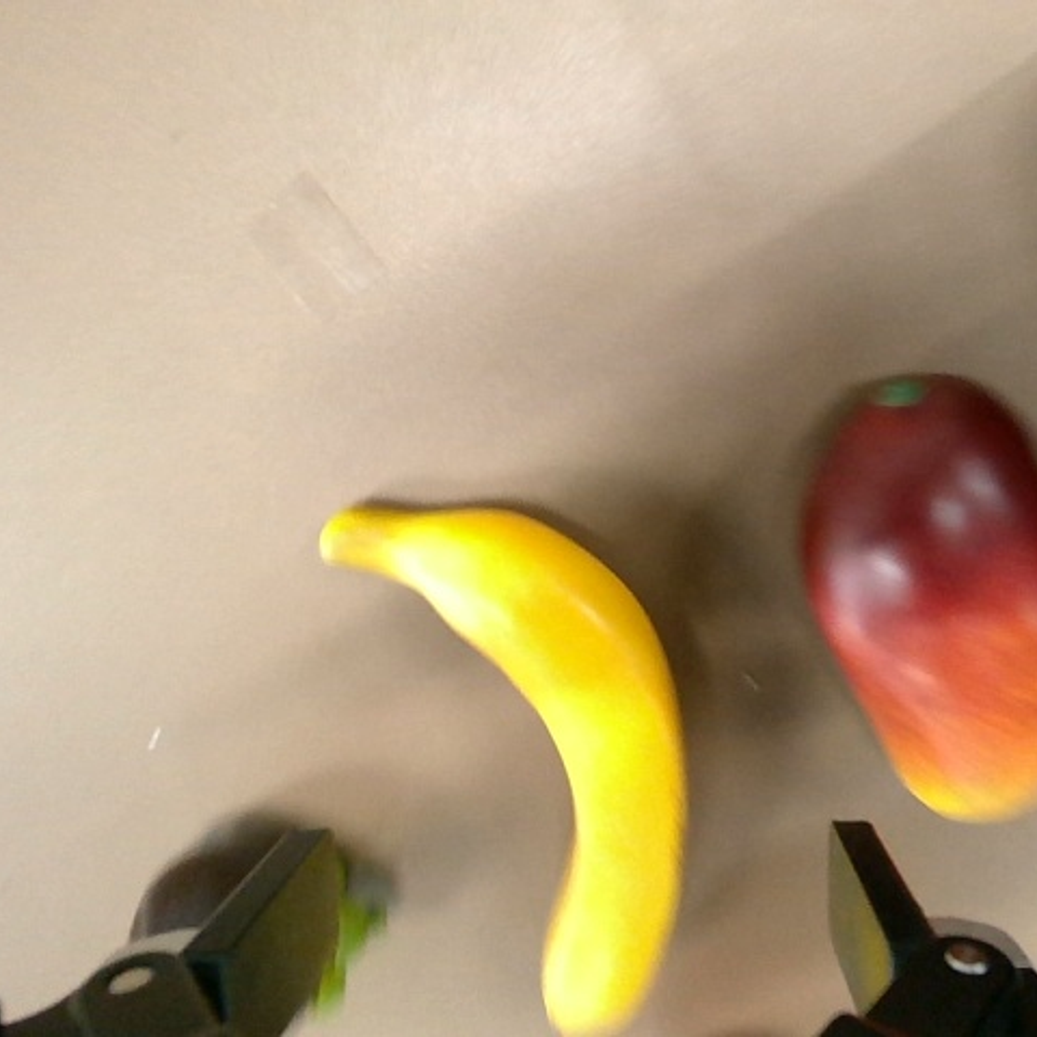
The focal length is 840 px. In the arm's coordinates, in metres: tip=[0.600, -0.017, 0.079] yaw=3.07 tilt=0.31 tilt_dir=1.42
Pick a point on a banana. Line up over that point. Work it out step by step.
Banana: pixel (593, 735)
Going straight down, the gripper lands at: (604, 680)
Gap right in the picture ≈ -0.003 m
Gap up in the picture ≈ -0.015 m
Picture right, in the arm's axes = (cos(yaw), sin(yaw)) = (cos(3.07), sin(3.07)) = (-0.997, 0.072)
Picture up, in the arm's axes = (-sin(yaw), cos(yaw)) = (-0.072, -0.997)
Move = gap right × picture right + gap up × picture up = -0.003 × (-0.997, 0.072) + (-0.015) × (-0.072, -0.997) = (0.004, 0.015) m
Goal = tip + move = (0.600, -0.017) + (0.004, 0.015) = (0.604, -0.002) m
Length of the move = √(0.004² + 0.015²) = 0.016 m
Lined up before the move (within 0.02 m)? 0.016 < 0.02, so yes
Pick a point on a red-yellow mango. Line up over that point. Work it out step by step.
Red-yellow mango: pixel (949, 595)
Going straight down, the gripper lands at: (604, 680)
Gap right in the picture ≈ 0.078 m
Gap up in the picture ≈ 0.037 m
Picture right, in the arm's axes = (cos(yaw), sin(yaw)) = (cos(3.07), sin(3.07)) = (-0.997, 0.072)
Picture up, in the arm's axes = (-sin(yaw), cos(yaw)) = (-0.072, -0.997)
Move = gap right × picture right + gap up × picture up = 0.078 × (-0.997, 0.072) + 0.037 × (-0.072, -0.997) = (-0.080, -0.031) m
Goal = tip + move = (0.600, -0.017) + (-0.080, -0.031) = (0.520, -0.048) m
Length of the move = √((-0.080)² + (-0.031)²) = 0.086 m
Lined up before the move (within 0.02 m)? 0.086 ≥ 0.02, so no
